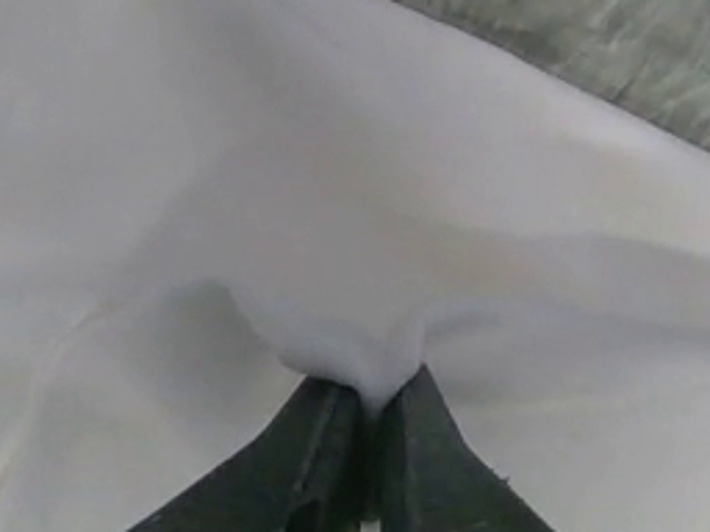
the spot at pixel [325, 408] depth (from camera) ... 0.121 metres
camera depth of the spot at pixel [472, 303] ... 0.204 metres
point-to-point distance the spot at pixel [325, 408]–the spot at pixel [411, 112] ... 0.075 metres
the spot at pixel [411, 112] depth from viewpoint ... 0.181 metres
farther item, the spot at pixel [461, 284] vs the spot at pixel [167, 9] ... The spot at pixel [461, 284]
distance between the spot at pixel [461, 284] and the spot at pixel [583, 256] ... 0.025 metres
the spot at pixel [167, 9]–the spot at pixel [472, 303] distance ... 0.080 metres
